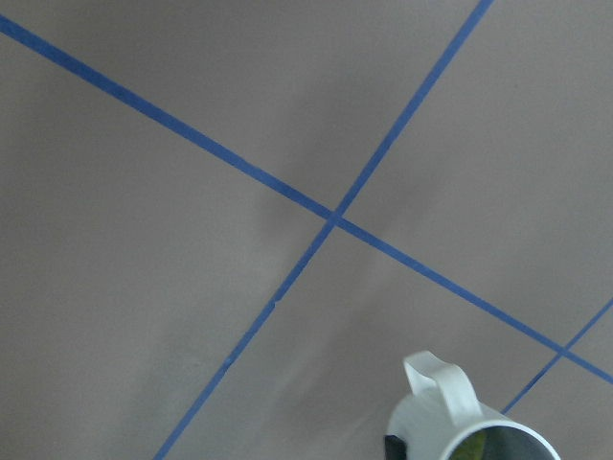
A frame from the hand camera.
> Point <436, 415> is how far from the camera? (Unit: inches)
11.7 inches
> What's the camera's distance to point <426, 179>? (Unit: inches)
16.4 inches
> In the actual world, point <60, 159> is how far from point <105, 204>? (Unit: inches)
1.8 inches
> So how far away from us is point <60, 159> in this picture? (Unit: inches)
13.2 inches
